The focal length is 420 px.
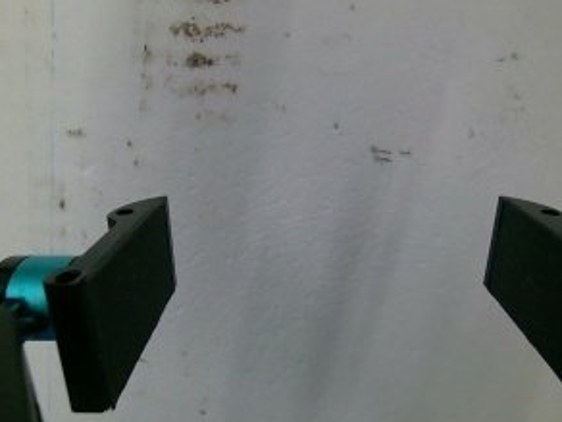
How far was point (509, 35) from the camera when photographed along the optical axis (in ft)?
0.49

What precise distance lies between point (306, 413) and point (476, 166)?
5.19 inches

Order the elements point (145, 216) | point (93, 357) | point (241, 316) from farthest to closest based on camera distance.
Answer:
1. point (241, 316)
2. point (145, 216)
3. point (93, 357)

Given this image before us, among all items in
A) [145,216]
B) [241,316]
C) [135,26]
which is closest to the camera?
[145,216]

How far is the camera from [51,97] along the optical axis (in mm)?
173

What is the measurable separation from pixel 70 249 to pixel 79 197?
2.5 centimetres

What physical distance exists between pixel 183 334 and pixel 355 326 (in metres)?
0.08

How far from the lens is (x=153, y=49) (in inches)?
6.50

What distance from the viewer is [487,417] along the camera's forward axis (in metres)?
0.18

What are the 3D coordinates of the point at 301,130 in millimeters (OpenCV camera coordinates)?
(8, -32, 166)

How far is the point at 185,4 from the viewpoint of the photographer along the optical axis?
0.16m

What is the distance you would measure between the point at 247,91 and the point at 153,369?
0.435ft

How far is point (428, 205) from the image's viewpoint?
16.7 cm

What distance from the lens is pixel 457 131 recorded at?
160mm

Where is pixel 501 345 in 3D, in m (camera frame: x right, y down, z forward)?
(0.095, 0.058, 0.176)

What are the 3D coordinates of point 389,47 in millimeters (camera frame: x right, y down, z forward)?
(41, -62, 156)

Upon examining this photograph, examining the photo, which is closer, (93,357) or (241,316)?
(93,357)

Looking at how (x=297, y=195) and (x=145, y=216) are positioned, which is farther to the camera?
(x=297, y=195)

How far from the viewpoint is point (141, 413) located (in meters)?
0.20

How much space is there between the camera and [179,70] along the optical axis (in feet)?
0.54

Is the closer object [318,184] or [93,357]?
[93,357]

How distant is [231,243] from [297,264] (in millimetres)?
29

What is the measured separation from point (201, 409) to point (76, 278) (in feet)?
0.49
